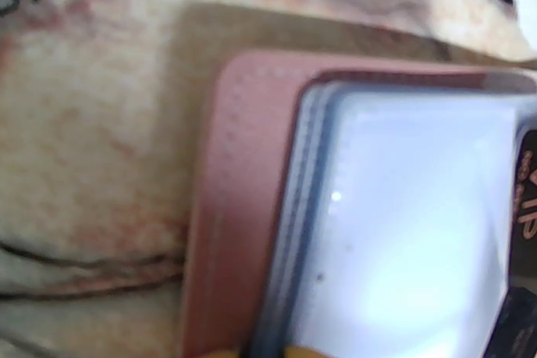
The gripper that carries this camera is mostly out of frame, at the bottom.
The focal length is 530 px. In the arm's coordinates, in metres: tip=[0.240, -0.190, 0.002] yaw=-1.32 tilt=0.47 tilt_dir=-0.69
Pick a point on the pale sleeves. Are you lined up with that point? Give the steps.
Pale sleeves: at (403, 226)
Spot straight below the gripper: (232, 344)
Gap right in the picture ≈ 0.028 m
Gap up in the picture ≈ 0.025 m
Picture right, in the arm's axes = (cos(yaw), sin(yaw)) = (cos(-1.32), sin(-1.32)) = (0.248, -0.969)
Picture up, in the arm's axes = (-sin(yaw), cos(yaw)) = (0.969, 0.248)
Move = gap right × picture right + gap up × picture up = 0.028 × (0.248, -0.969) + 0.025 × (0.969, 0.248) = (0.031, -0.021) m
New position = tip + move = (0.240, -0.190) + (0.031, -0.021) = (0.271, -0.211) m
Length of the move = √(0.031² + (-0.021)²) = 0.037 m
Lined up (within 0.02 m)? 0.037 ≥ 0.02, so no
